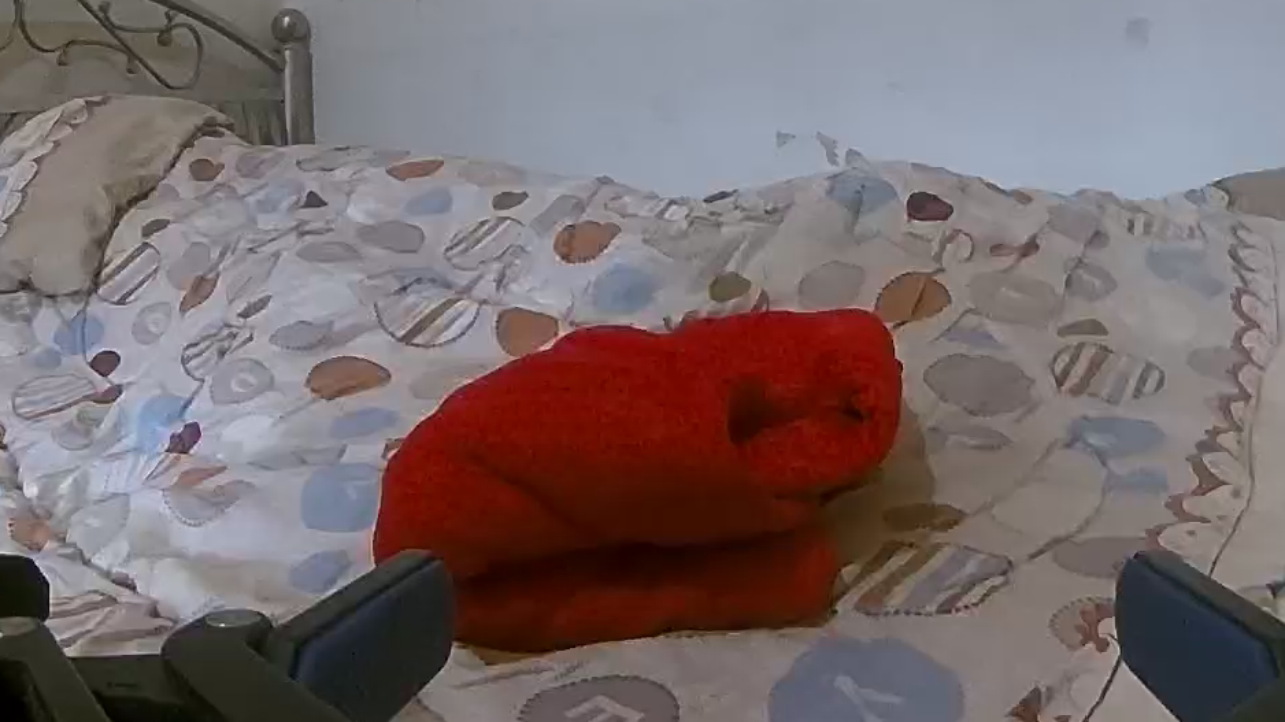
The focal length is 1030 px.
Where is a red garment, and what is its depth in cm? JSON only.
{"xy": [624, 482], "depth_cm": 36.4}
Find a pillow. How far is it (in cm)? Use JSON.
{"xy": [45, 199], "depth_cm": 91.3}
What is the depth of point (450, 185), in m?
1.015
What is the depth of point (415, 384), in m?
0.704
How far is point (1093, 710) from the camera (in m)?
0.286
